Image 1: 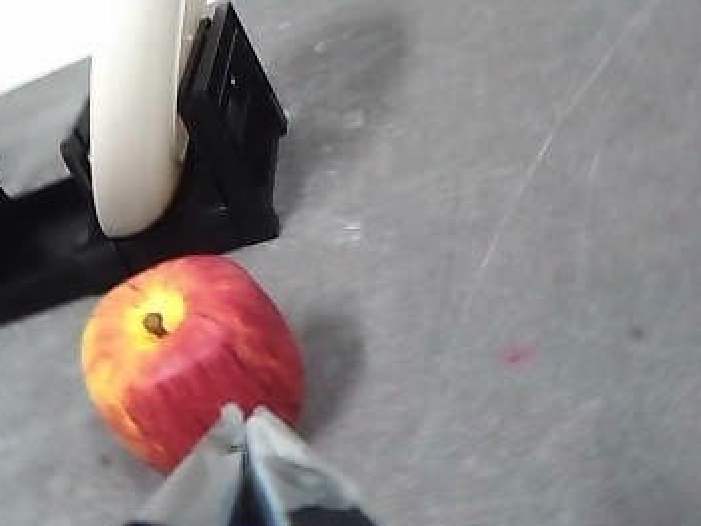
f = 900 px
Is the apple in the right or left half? Left.
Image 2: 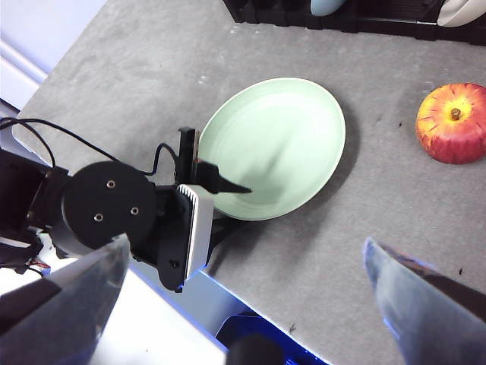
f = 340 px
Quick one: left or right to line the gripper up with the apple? Right.
